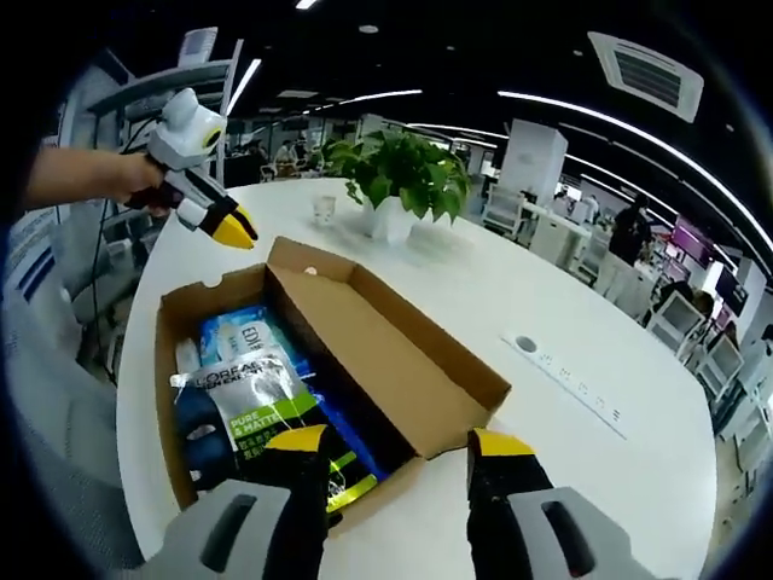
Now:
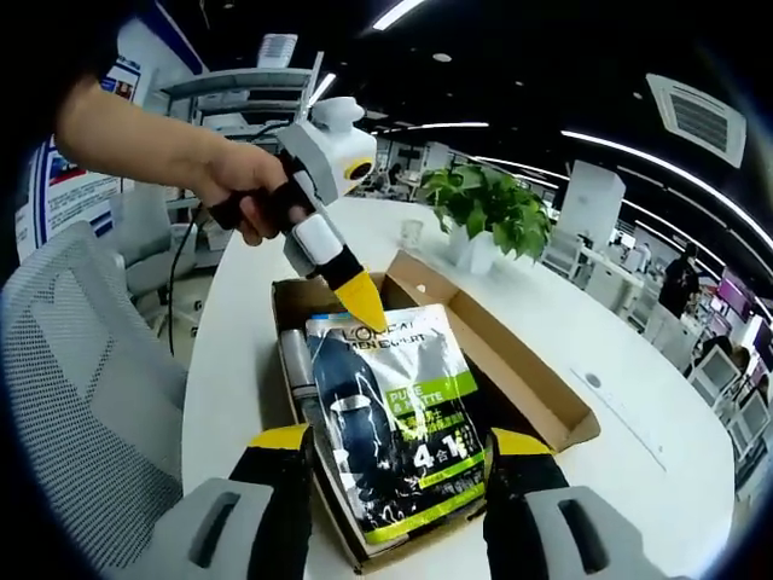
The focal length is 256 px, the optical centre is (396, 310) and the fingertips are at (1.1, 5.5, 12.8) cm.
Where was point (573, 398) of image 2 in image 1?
[488, 373]
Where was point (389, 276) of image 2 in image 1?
[268, 265]
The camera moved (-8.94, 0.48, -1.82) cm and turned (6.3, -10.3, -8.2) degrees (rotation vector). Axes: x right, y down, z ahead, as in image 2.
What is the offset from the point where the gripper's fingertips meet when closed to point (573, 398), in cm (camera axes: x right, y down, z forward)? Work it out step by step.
In image 1: (488, 373)
Lens distortion: too large to triangulate
Depth by eye ≈ 25.4 cm
Right of the camera ≈ 22.3 cm
Down from the camera ≈ 11.1 cm
Offset = (right, down, depth) − fingertips = (22.3, 11.1, 25.4) − (1.1, 5.5, 12.8) = (21.2, 5.6, 12.6) cm
Is that point where the fingertips would close? no
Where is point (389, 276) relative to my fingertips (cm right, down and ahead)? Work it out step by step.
In image 1: (268, 265)
Lens distortion: too large to triangulate
Depth by eye ≈ 33.6 cm
Right of the camera = (x − centre x) × depth ÷ focal length = (389 − 396) × 33.6 ÷ 256 = -0.9 cm
Down from the camera = (y − centre y) × depth ÷ focal length = (276 − 310) × 33.6 ÷ 256 = -4.5 cm
Offset = (right, down, depth) − fingertips = (-0.9, -4.5, 33.6) − (1.1, 5.5, 12.8) = (-2.0, -10.0, 20.8) cm
Is that point where the fingertips would close? no
